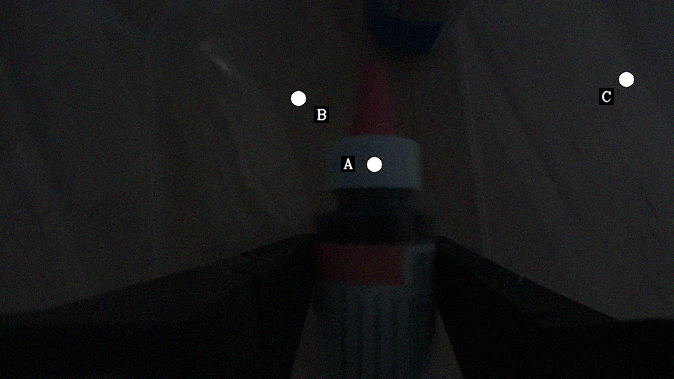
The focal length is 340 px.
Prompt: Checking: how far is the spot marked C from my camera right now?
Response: 12.2 cm, roughly.

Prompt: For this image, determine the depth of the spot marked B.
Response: Close to 13.0 cm.

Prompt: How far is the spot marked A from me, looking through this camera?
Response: Approximately 9.0 cm.

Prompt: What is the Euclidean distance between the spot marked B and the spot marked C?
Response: Just about 11.9 cm.

